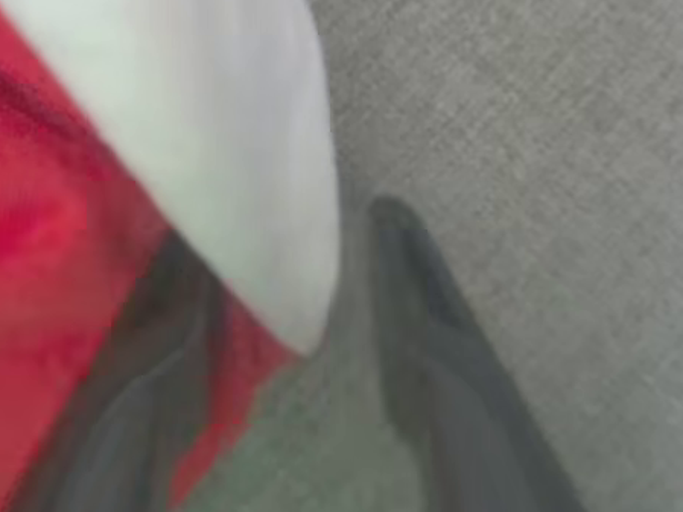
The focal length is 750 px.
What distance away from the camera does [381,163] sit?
0.365 feet

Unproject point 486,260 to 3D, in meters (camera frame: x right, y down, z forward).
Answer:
(0.022, 0.000, 0.113)

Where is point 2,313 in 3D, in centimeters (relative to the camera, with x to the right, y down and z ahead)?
(-4.3, 0.7, 9.4)

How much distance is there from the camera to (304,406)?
11.1cm

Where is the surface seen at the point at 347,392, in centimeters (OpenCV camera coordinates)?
(0.1, 2.0, 11.2)

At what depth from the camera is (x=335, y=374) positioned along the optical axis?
0.111m

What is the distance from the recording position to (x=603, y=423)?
0.116 meters

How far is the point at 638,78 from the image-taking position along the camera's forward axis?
114 millimetres

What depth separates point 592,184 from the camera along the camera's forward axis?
11.4 cm

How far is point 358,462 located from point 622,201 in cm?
5.6

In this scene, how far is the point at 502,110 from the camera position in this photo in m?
0.112

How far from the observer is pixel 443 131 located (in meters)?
0.112

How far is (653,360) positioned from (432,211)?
40mm

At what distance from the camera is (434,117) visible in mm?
112
